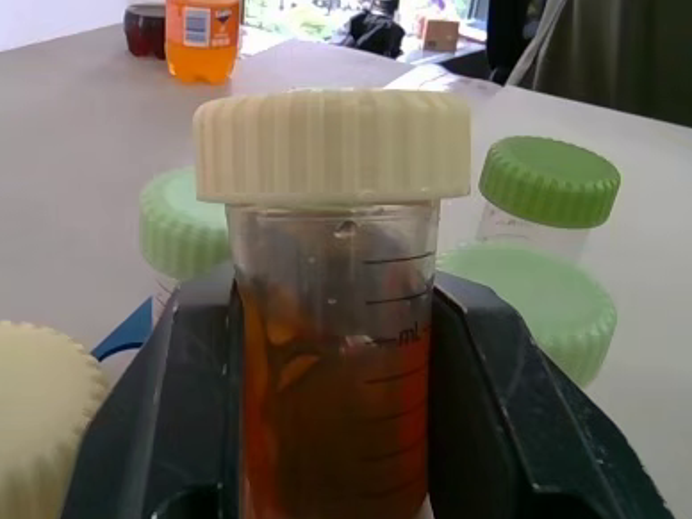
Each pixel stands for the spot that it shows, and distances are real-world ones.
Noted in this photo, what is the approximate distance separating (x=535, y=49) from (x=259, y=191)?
36.64 inches

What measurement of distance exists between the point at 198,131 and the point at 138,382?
0.031m

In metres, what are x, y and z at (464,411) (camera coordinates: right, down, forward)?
(0.012, 0.016, 0.077)

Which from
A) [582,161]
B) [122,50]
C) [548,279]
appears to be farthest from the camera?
[122,50]

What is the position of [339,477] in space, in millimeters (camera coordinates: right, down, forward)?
(-1, 26, 84)

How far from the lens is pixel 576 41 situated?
2.935 feet

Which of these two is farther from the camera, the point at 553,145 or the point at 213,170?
the point at 553,145

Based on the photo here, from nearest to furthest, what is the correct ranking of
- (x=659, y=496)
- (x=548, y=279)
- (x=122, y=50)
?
(x=659, y=496), (x=548, y=279), (x=122, y=50)

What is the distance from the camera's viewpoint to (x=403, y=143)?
0.078 m

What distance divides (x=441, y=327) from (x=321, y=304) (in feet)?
0.053

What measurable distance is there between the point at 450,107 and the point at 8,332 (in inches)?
3.13

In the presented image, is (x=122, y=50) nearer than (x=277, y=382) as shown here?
No

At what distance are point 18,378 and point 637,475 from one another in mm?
84

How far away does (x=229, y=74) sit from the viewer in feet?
2.112

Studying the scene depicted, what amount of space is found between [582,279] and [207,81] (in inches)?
20.71

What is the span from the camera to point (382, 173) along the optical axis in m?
0.077

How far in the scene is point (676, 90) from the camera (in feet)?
2.879

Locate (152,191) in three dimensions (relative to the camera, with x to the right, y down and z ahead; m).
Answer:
(-0.045, -0.016, 0.160)

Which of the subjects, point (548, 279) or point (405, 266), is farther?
point (548, 279)

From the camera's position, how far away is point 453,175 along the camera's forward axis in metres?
0.082

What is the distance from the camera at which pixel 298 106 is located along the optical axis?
7.6 centimetres

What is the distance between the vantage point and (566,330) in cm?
12.5

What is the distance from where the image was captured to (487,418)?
7.1 cm
